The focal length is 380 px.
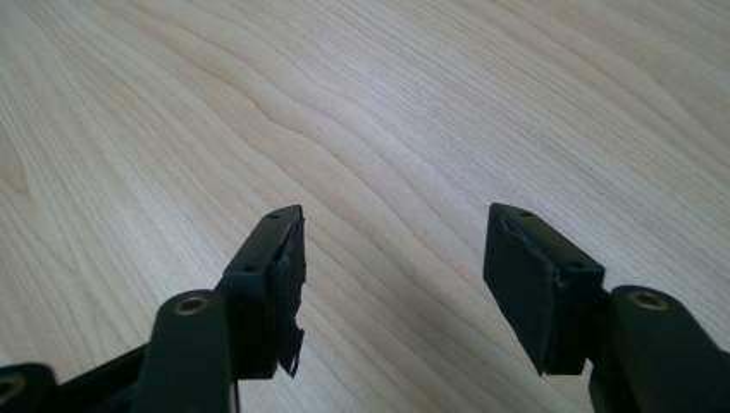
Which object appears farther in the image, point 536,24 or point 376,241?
point 536,24

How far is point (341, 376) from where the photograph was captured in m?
0.135

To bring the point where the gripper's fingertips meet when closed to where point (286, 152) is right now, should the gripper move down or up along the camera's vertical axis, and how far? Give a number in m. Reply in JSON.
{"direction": "up", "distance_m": 0.031}

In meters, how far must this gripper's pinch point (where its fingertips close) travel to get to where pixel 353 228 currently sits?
0.043

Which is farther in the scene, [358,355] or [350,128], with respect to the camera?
[350,128]

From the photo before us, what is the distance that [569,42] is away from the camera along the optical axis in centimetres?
17.2

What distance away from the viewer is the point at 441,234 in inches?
5.85

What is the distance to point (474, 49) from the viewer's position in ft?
0.577

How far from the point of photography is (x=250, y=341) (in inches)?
2.77

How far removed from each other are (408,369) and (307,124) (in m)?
0.111

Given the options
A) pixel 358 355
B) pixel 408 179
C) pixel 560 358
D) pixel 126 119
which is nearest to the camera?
pixel 560 358

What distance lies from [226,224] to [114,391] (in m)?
0.101

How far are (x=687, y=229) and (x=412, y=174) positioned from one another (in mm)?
105

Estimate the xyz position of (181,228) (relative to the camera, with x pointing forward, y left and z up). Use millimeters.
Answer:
(161, 79, -9)

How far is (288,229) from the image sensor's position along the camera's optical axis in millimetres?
89

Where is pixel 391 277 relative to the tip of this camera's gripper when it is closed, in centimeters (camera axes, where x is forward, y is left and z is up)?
(3.3, -0.2, -2.1)

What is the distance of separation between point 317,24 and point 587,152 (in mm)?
141

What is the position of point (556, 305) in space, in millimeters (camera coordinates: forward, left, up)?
(69, -36, -18)

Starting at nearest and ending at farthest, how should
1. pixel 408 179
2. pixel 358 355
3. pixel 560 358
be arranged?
pixel 560 358, pixel 358 355, pixel 408 179

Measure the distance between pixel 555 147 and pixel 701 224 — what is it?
5.9 cm

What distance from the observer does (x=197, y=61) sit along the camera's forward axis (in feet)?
0.628

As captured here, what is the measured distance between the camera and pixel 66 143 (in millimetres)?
183

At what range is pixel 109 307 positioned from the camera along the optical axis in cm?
15.3

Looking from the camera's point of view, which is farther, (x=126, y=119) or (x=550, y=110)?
(x=126, y=119)

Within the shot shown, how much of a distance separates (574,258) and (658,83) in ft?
0.461

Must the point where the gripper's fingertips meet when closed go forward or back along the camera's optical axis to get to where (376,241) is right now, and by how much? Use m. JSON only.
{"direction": "forward", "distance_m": 0.038}

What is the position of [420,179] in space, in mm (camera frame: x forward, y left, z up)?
(157, -24, 11)
